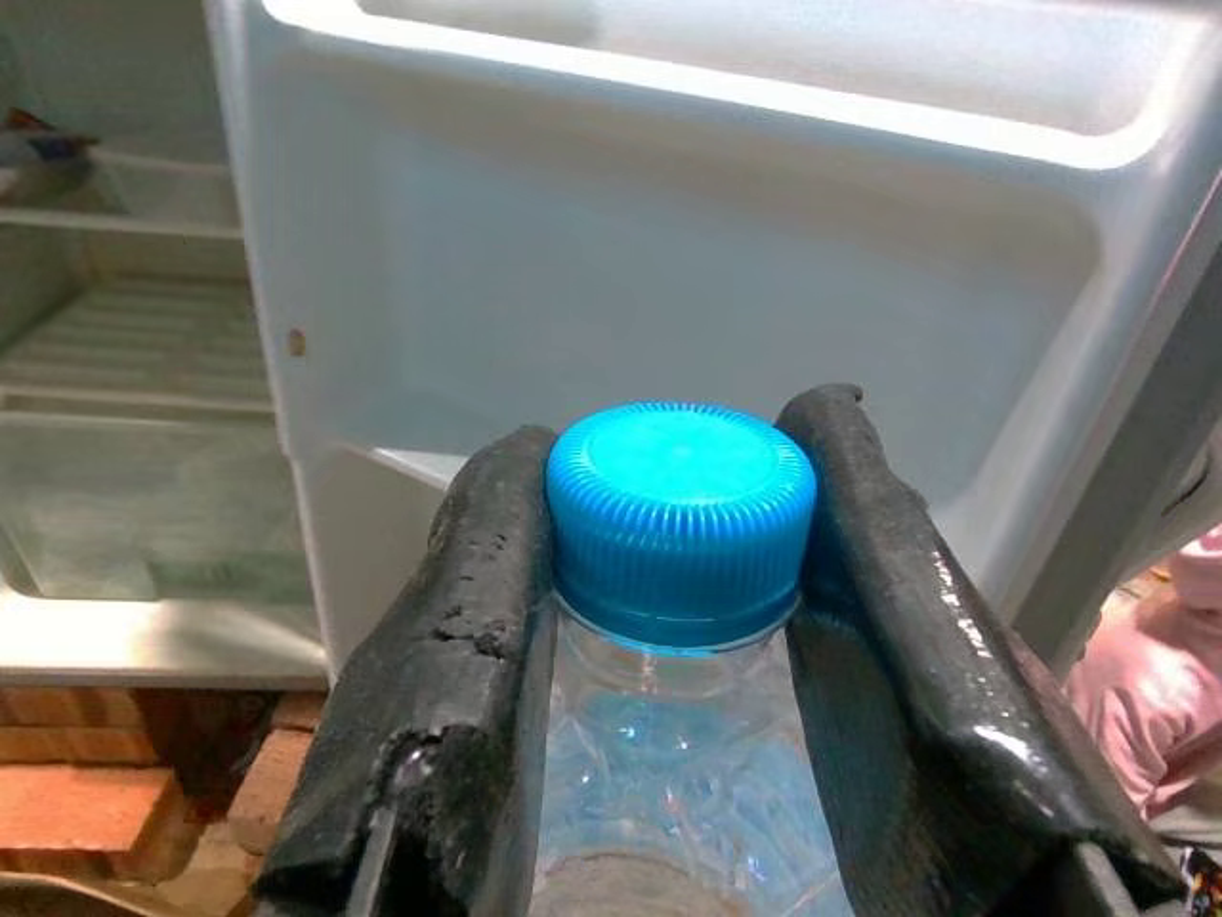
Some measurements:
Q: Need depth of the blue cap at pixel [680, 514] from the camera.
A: around 7.4cm
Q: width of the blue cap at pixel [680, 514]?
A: around 2.7cm
